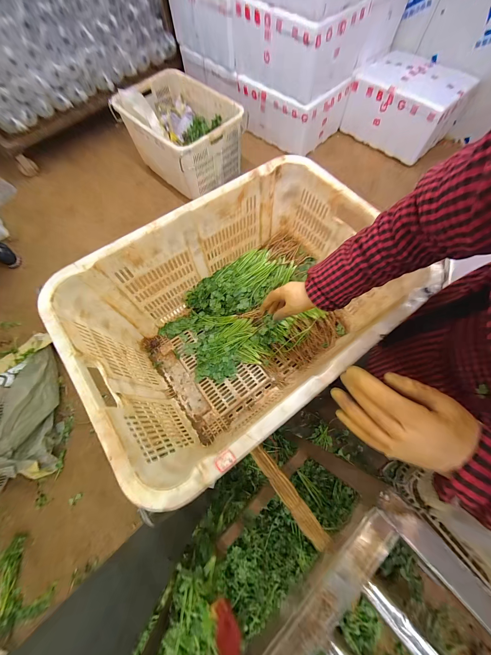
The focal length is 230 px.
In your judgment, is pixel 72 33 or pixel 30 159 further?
pixel 30 159

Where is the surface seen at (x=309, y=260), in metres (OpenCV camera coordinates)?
(0.209, -0.215, 0.748)

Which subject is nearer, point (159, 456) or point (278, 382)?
point (159, 456)

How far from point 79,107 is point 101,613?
2.516 m

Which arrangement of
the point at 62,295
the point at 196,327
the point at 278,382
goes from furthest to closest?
the point at 196,327
the point at 278,382
the point at 62,295

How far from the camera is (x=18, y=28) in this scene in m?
1.302

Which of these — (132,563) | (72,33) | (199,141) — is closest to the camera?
(132,563)

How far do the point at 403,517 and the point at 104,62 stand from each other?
2.670 meters

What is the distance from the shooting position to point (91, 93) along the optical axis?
1.700 metres

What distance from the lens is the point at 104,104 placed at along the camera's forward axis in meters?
1.701

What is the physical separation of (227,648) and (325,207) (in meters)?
0.789

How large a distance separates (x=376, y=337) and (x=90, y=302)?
0.598 metres

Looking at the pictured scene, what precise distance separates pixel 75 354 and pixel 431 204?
56.6 centimetres

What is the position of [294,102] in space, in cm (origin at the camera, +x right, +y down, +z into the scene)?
(33.9, -156.7, 161.3)

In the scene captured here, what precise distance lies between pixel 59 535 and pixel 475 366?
1433 mm

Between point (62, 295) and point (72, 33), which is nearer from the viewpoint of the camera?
point (62, 295)

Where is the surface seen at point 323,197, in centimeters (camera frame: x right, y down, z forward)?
(19.7, -32.9, 58.4)

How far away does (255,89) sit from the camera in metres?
1.675

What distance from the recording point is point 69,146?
176.5 cm

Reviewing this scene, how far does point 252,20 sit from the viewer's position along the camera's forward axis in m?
1.398

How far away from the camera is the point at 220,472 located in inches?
12.83

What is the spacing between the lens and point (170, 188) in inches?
65.35

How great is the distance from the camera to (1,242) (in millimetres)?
1469
